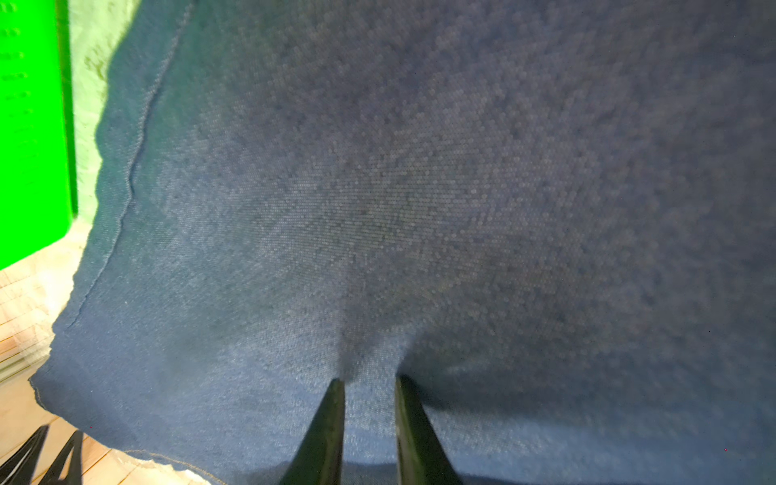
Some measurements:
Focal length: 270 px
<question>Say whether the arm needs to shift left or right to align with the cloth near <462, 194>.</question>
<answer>Confirmed: right.</answer>
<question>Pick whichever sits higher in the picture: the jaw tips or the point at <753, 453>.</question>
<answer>In the picture, the jaw tips appear higher than the point at <753, 453>.</answer>
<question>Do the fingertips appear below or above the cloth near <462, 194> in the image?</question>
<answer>In the image, the fingertips are below the cloth near <462, 194>.</answer>
